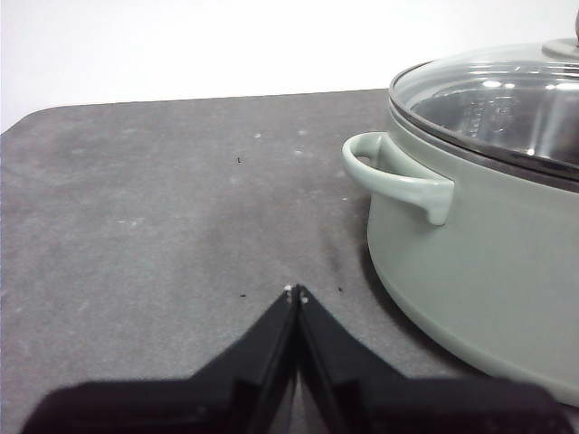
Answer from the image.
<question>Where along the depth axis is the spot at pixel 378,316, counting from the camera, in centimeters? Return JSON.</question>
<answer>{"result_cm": 28.8}</answer>
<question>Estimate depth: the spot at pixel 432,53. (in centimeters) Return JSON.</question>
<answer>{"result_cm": 77.0}</answer>
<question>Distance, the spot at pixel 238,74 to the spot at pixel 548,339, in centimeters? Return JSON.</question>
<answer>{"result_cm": 66.9}</answer>
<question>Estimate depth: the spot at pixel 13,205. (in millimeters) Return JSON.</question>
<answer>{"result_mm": 427}</answer>
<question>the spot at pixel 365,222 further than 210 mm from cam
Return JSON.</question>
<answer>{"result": true}</answer>
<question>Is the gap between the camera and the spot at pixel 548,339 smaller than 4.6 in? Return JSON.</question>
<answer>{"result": false}</answer>
